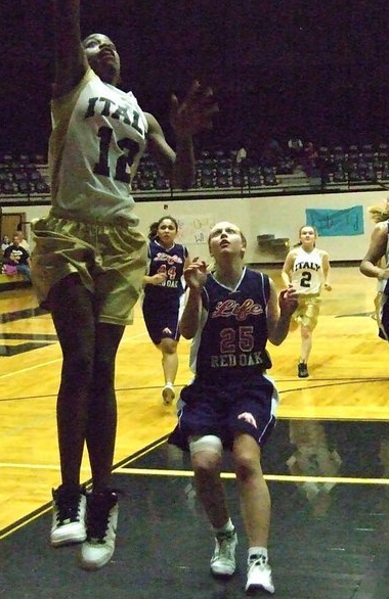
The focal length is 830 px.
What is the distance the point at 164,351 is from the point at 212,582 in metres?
3.50

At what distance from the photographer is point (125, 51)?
1886cm

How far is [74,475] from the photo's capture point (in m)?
2.51

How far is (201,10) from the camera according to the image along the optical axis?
17335 millimetres

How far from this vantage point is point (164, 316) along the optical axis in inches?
268

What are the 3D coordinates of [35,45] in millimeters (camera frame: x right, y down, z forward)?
(-3460, -5528, 17824)

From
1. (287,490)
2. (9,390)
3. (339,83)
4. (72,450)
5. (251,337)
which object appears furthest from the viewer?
(339,83)

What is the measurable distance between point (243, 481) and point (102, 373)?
980 mm

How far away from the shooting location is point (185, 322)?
346 cm

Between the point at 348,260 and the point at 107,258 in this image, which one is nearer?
the point at 107,258

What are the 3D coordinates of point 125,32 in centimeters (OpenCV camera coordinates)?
(-153, -593, 1815)

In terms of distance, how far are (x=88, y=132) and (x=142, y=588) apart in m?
1.86

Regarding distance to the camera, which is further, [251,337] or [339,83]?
[339,83]

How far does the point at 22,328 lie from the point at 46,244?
9.53 m

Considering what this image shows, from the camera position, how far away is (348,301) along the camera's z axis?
1404 centimetres

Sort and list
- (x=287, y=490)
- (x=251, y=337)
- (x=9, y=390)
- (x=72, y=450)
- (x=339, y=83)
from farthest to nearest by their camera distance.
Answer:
(x=339, y=83) > (x=9, y=390) > (x=287, y=490) > (x=251, y=337) > (x=72, y=450)

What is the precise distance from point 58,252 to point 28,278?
1665 centimetres

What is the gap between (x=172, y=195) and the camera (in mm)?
21602

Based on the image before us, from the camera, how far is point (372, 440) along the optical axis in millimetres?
5422

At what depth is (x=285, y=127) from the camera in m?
23.0

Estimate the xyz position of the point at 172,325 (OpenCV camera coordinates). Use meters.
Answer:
(-0.18, 0.22, 6.86)

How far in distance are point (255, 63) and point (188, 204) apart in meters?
3.92

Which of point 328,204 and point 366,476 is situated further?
point 328,204
